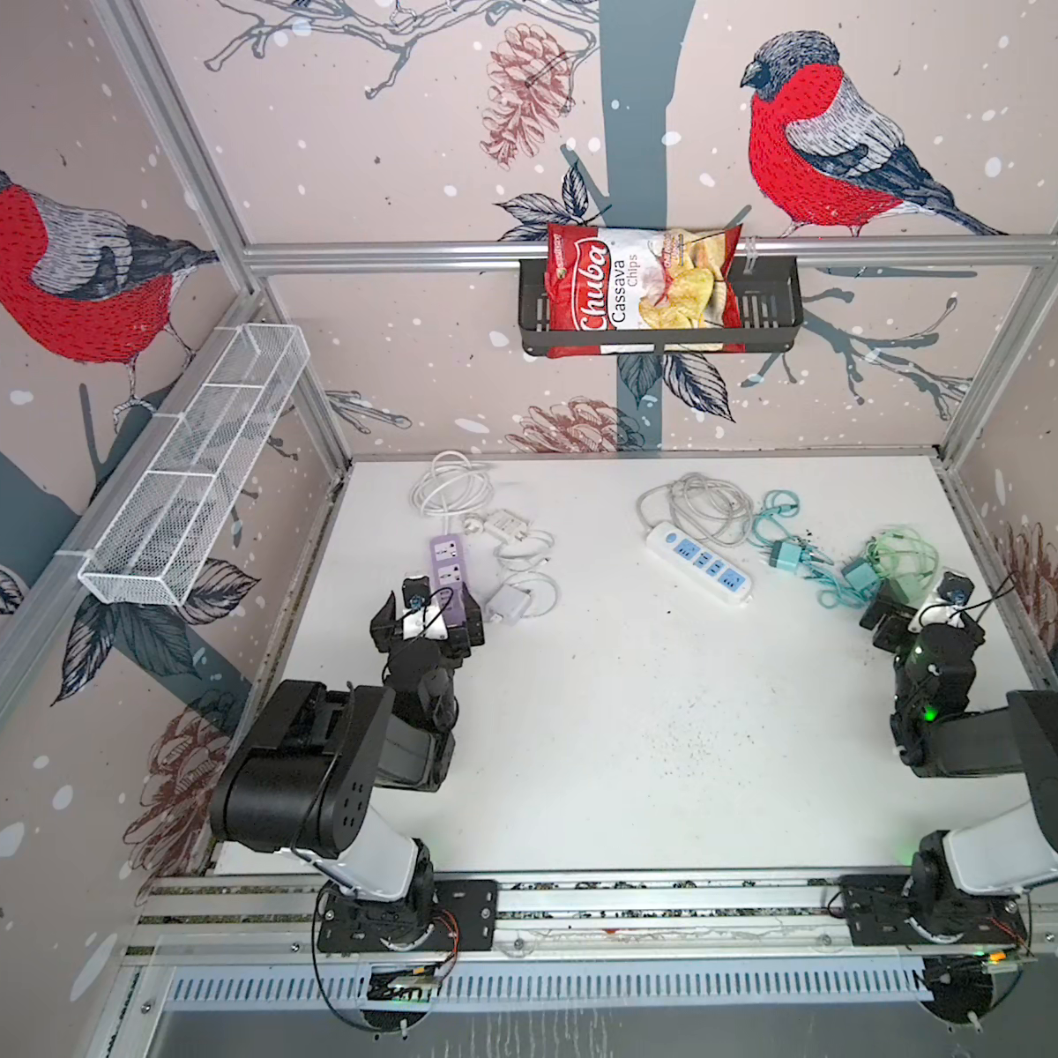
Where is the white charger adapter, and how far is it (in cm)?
(507, 521), 111.1 cm
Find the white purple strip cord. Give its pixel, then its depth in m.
(459, 488), 1.191 m
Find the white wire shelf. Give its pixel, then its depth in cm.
(158, 540), 72.1 cm
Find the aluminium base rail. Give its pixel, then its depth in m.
(206, 947), 0.736 m
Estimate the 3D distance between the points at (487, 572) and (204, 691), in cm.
42.7
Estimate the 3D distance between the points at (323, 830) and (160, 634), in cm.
51.7
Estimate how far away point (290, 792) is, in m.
0.451
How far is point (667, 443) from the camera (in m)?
1.273
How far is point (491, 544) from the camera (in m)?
1.111
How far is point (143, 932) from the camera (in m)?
0.741
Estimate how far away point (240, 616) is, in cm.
97.1
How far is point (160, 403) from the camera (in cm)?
80.1
